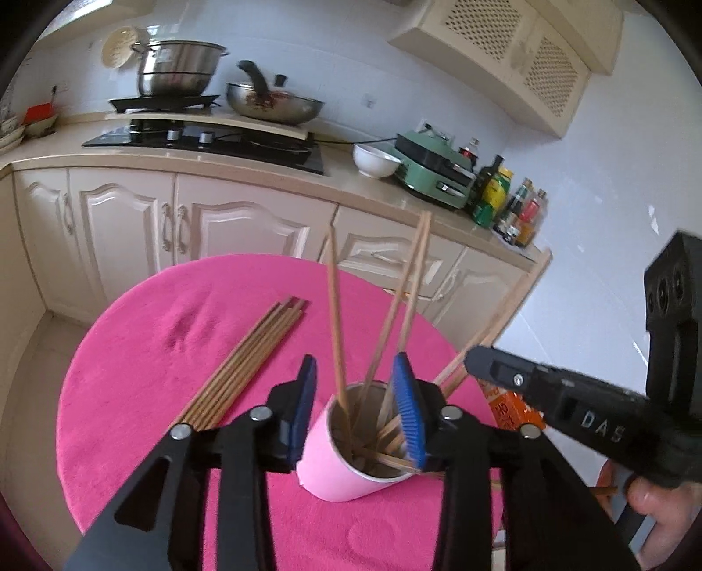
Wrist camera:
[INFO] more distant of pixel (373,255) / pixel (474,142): pixel (474,142)
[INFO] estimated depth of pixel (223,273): 38 centimetres
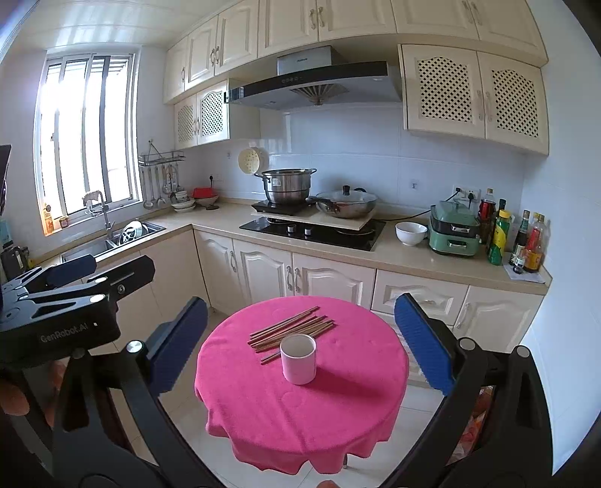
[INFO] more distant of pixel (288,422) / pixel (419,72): pixel (419,72)
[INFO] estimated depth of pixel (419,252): 93 centimetres
